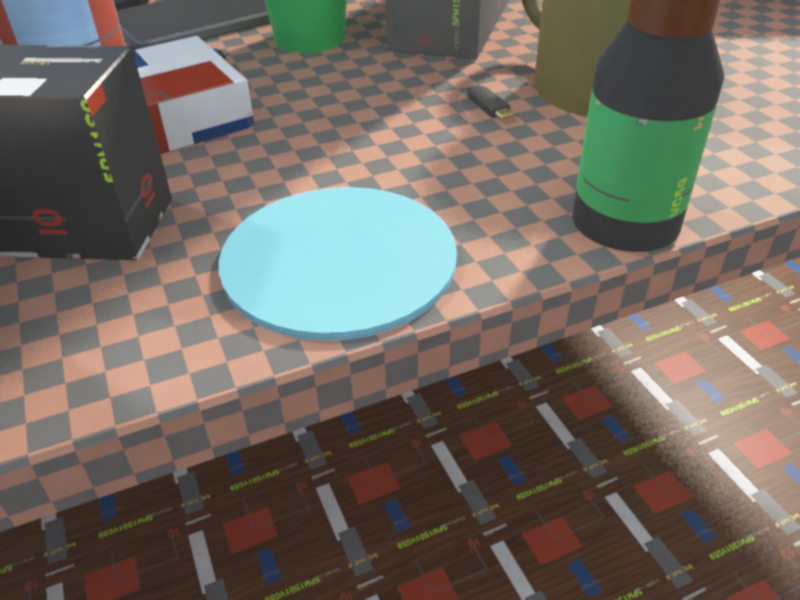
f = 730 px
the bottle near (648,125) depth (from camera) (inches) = 10
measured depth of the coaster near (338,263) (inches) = 12
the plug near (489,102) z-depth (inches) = 16
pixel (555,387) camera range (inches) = 42
